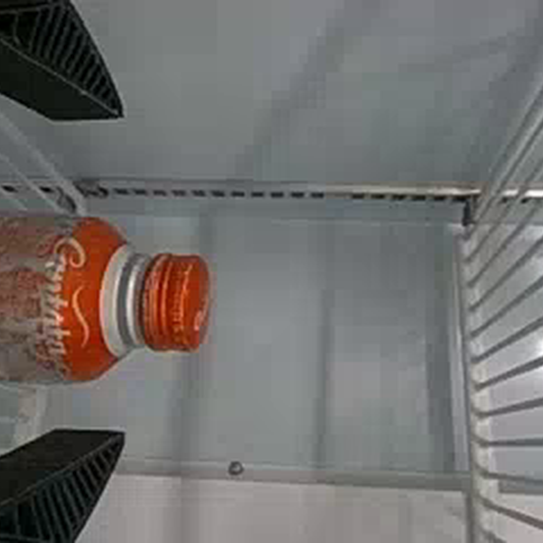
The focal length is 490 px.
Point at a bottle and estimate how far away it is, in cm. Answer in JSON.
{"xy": [32, 299], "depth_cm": 16.2}
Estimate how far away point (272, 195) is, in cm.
34.9
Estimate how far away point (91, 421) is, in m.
0.336
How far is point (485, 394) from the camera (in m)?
0.303
